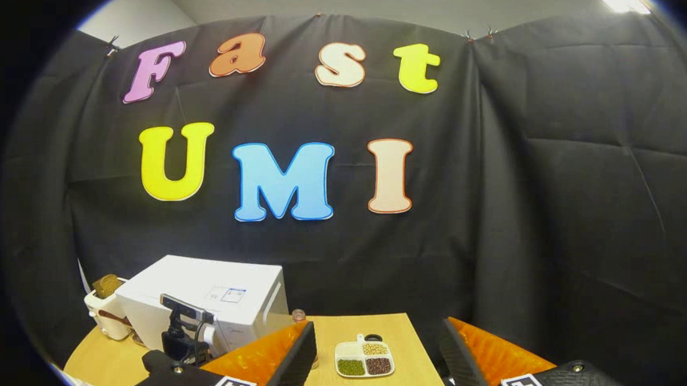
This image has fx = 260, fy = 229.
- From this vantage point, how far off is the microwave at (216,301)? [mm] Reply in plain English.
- The microwave at (216,301) has a depth from the camera of 447 millimetres.
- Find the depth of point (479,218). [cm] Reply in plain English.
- Point (479,218) is at a depth of 83.0 centimetres.
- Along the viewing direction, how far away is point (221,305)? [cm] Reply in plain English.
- From the viewpoint of this photo, point (221,305) is 43.9 centimetres away.
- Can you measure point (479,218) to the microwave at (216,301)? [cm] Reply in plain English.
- The actual distance between point (479,218) and the microwave at (216,301) is close to 87.4 centimetres.
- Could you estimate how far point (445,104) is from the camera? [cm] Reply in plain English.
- The z-distance from the camera to point (445,104) is 90.1 centimetres.
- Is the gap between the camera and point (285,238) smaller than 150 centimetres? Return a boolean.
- true
